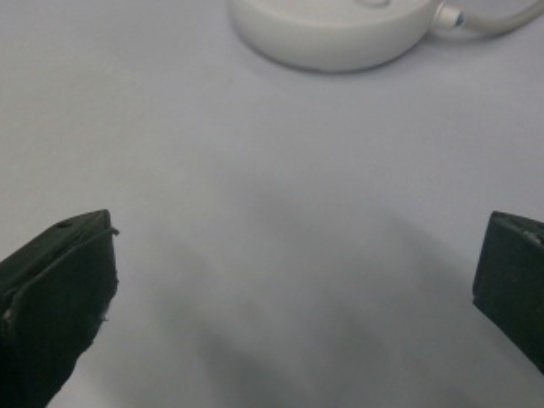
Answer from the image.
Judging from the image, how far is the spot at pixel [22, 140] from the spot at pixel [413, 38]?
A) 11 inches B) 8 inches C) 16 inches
B) 8 inches
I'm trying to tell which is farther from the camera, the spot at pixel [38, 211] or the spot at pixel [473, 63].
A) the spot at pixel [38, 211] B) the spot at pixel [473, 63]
B) the spot at pixel [473, 63]
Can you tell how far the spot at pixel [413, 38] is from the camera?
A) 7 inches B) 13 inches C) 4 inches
A) 7 inches
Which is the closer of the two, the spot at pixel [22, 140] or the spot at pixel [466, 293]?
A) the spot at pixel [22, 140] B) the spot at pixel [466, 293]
B) the spot at pixel [466, 293]
